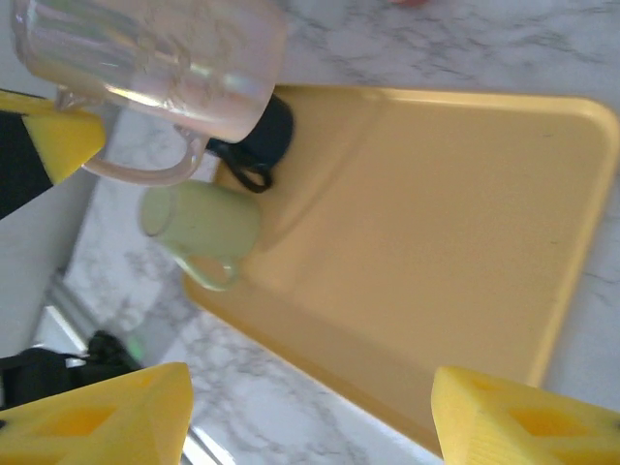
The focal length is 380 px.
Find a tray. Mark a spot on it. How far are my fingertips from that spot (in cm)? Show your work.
Where the fingertips would meet: at (312, 382), depth ≈ 9.3 cm
Tray: at (436, 223), depth ≈ 30.9 cm
Ahead = object depth − fingertip depth = 30.9 − 9.3 = 21.6 cm
Right of the fingertips ≈ 10.2 cm
Down from the fingertips ≈ -4.6 cm
Distance = √(ahead² + right² + down²) = √(21.6² + 10.2² + (-4.6)²) = 24.3 cm
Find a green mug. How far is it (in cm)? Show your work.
Position in the image: (203, 228)
Opposite edges: (141, 197), (247, 252)
Size in pixels = √((247 − 141)² + (252 − 197)²) = 119 px
True size ≈ 12.1 cm
Distance from the camera = focal length × true size ÷ size in pixels = 380 × 12.1 ÷ 119 = 38.6 cm
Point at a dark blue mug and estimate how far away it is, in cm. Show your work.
Position in the image: (266, 131)
Opposite edges: (231, 171), (291, 113)
Size in pixels = √((291 − 231)² + (171 − 113)²) = 83 px
True size ≈ 8.9 cm
Distance from the camera = focal length × true size ÷ size in pixels = 380 × 8.9 ÷ 83 = 40.7 cm
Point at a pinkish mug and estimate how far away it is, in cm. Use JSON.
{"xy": [146, 58], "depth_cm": 18.4}
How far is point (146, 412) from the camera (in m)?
0.070
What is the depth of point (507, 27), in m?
0.303
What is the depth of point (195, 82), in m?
0.197
